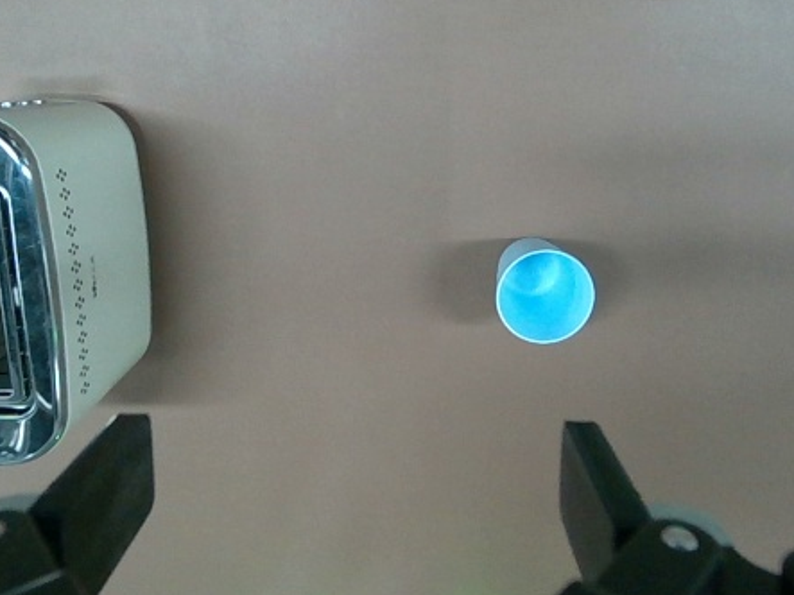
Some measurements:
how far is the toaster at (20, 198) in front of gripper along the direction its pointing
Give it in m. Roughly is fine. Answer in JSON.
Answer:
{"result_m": 0.29}
